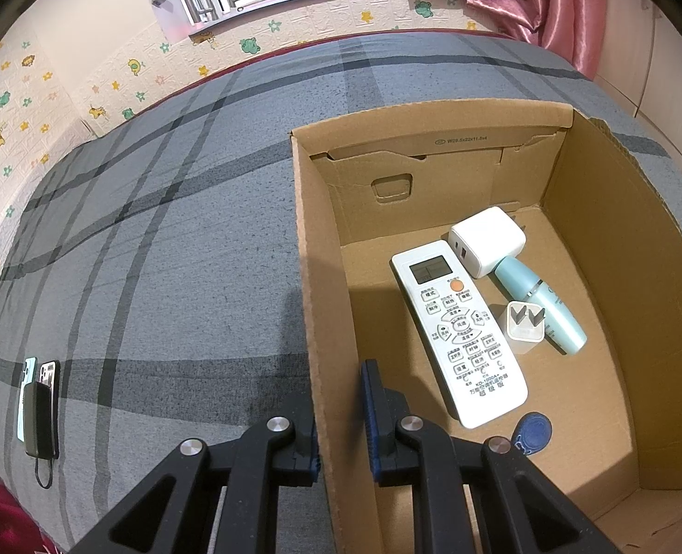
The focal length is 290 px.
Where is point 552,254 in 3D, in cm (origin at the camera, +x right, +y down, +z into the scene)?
(18.2, -2.2, 19.6)

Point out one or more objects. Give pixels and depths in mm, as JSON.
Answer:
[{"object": "remote control", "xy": [457, 332], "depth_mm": 164}, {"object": "cardboard box", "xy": [321, 300], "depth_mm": 105}]

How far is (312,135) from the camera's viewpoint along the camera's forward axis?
0.16 m

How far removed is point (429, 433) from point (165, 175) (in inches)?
20.14

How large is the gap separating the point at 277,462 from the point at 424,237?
0.20 m

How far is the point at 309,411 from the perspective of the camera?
0.08 m

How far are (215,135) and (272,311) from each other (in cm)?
38.2

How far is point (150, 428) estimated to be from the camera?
18.2 centimetres

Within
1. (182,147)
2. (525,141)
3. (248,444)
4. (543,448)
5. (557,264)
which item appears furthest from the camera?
(182,147)

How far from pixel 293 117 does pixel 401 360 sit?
38.2cm

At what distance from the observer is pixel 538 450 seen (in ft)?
0.41

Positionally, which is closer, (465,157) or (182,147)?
(465,157)

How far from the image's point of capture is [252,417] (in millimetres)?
179

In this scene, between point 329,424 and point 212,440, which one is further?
point 212,440

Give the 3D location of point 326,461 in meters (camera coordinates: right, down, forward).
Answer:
(-0.004, 0.051, 0.068)

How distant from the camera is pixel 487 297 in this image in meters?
0.19

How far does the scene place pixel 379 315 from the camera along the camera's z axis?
20.1cm

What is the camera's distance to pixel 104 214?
40.0 centimetres
